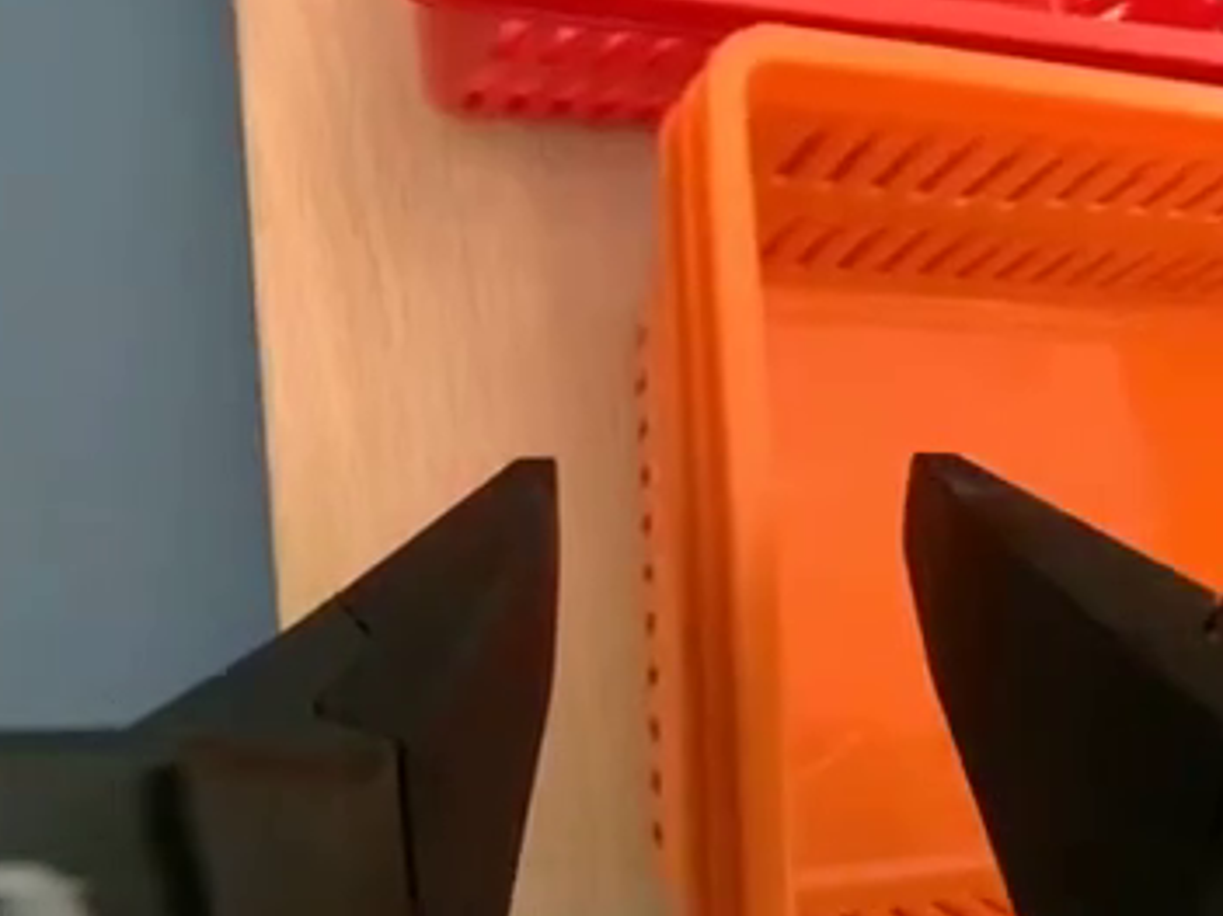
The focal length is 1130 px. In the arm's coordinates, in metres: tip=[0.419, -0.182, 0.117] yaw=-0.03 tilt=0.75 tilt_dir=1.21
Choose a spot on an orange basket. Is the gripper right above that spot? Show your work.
Orange basket: at (1141, 475)
Where the gripper would land: (713, 503)
Offset right in the picture ≈ 0.102 m
Offset up in the picture ≈ 0.019 m
Picture right, in the arm's axes = (cos(yaw), sin(yaw)) = (cos(-0.03), sin(-0.03)) = (1.000, -0.030)
Picture up, in the arm's axes = (-sin(yaw), cos(yaw)) = (0.030, 1.000)
Move = offset right × picture right + offset up × picture up = 0.102 × (1.000, -0.030) + 0.019 × (0.030, 1.000) = (0.103, 0.016) m
Target = tip + move = (0.419, -0.182) + (0.103, 0.016) = (0.522, -0.166) m
Length of the move = √(0.103² + 0.016²) = 0.104 m
Lined up (within 0.02 m)? 0.104 ≥ 0.02, so no
